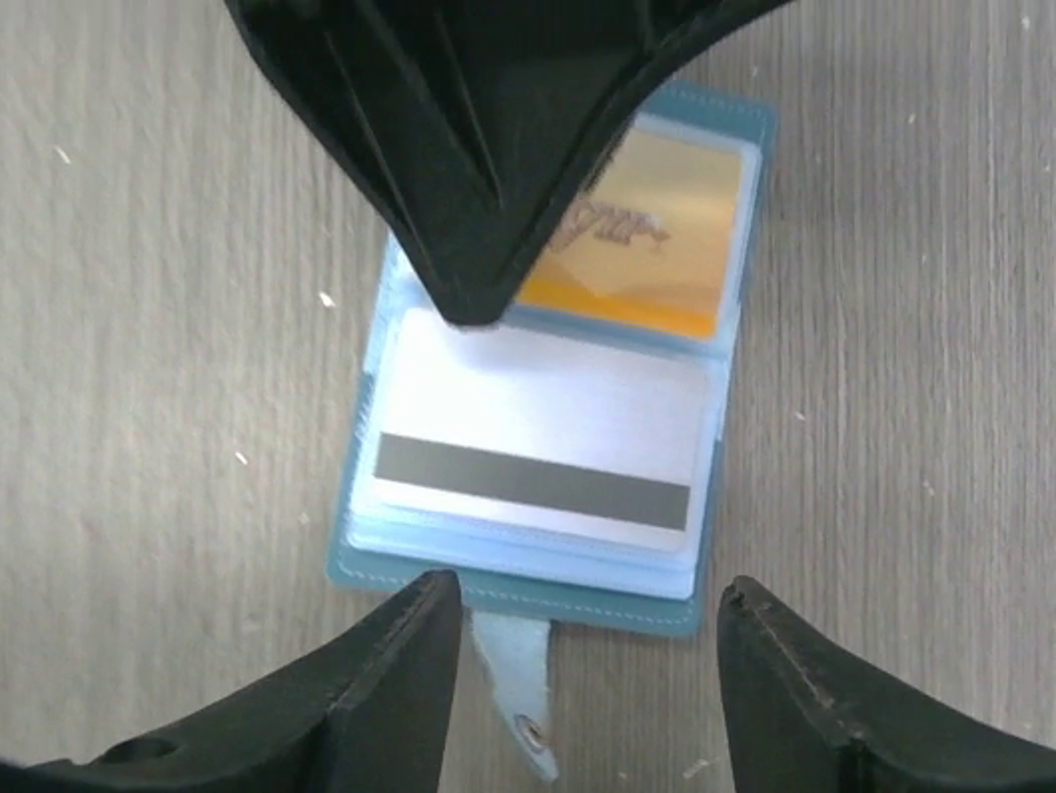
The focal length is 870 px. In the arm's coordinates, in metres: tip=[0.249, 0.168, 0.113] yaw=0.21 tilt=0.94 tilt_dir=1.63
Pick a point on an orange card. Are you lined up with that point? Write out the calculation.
Orange card: at (631, 268)
Where the gripper would land if it went straight down: (522, 574)
Gap right in the image: about 0.030 m
Gap up in the image: about 0.086 m
Image right, in the arm's axes = (cos(yaw), sin(yaw)) = (cos(0.21), sin(0.21)) = (0.978, 0.208)
Image up, in the arm's axes = (-sin(yaw), cos(yaw)) = (-0.208, 0.978)
Move = gap right * image right + gap up * image up = 0.030 * (0.978, 0.208) + 0.086 * (-0.208, 0.978) = (0.011, 0.090) m
Target = tip + move = (0.249, 0.168) + (0.011, 0.090) = (0.260, 0.258) m
Distance to move = sqrt(0.011^2 + 0.090^2) = 0.091 m
Lined up (within 0.02 m)? 0.091 >= 0.02, so no
